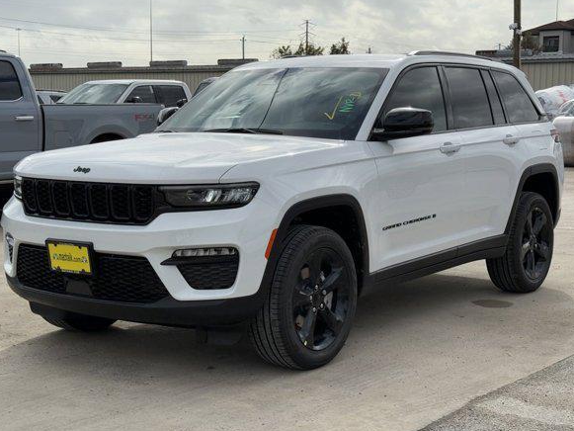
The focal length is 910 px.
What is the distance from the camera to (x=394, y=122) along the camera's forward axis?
548 centimetres

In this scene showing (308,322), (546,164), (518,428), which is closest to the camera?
(518,428)

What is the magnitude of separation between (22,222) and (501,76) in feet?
13.2

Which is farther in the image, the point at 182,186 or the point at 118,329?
the point at 118,329

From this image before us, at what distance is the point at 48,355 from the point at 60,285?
718mm

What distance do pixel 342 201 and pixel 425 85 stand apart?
1.48 m

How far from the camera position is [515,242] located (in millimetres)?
7072

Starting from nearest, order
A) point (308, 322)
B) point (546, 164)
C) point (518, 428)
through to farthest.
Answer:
point (518, 428)
point (308, 322)
point (546, 164)

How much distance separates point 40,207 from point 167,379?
119 cm

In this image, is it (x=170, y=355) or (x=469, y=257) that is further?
(x=469, y=257)

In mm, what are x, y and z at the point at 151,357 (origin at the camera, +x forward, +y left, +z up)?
(5401, 801, -839)

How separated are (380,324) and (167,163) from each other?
7.29ft

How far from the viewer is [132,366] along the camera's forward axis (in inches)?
206

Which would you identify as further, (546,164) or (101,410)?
(546,164)

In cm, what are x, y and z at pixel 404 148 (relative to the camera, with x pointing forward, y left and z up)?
(578, -74, 42)

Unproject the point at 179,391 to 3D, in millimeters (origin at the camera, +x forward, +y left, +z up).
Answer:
(4770, 562, -921)

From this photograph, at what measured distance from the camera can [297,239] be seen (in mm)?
4899

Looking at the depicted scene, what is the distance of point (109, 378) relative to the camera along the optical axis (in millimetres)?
5013

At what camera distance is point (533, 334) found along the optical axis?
6.02 meters

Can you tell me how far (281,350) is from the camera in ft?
16.0

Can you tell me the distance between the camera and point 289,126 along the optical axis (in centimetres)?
570

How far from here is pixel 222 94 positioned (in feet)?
21.0

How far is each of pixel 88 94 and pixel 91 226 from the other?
12.7 m
